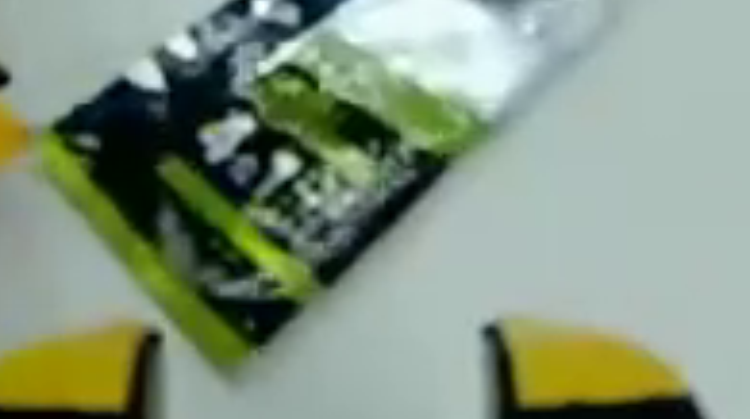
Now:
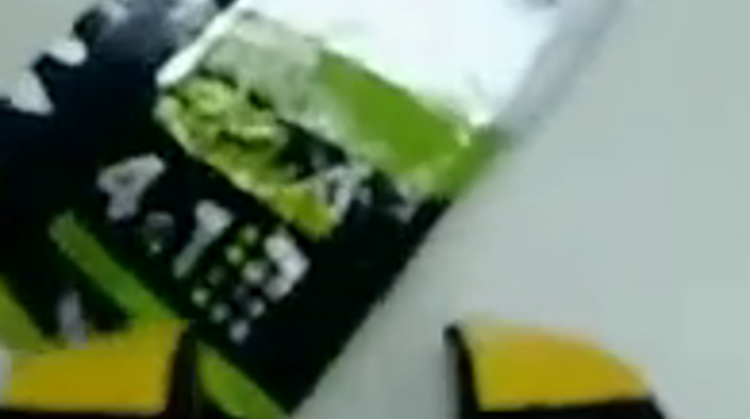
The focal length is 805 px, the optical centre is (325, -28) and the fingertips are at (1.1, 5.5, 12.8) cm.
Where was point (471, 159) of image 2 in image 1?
[470, 136]
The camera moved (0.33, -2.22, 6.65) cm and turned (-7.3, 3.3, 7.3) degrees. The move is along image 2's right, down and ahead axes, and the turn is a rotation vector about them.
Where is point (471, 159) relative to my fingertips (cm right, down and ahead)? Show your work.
Match in image 1: (470, 136)
Lens distortion: small
Corrected for the turn = (470, 136) rotated by (7.3, -3.3, -7.3) degrees = (433, 14)
Shift in y = 14 - 159 = -145 px
Pixels from centre = 14 - (-28) = 42 px
Depth = (focal length · move down - pixels from centre · move ahead) / shift = (805 · (-2.22) - 42 · 6.65) / (-145) = (-1787.1 - 279.3) / (-145) = -2066.4 / (-145) = 14.3 cm
Right of the camera = (x - centre x) · depth / focal length = (471 - 325) · 14.3 / 805 = 2.6 cm
Down from the camera = (y - centre y) · depth / focal length = (159 - (-28)) · 14.3 / 805 = 3.3 cm
Offset = (right, down, depth) - fingertips = (2.6, 3.3, 14.3) - (1.1, 5.5, 12.8) = (1.5, -2.2, 1.5) cm
Between the fingers? no
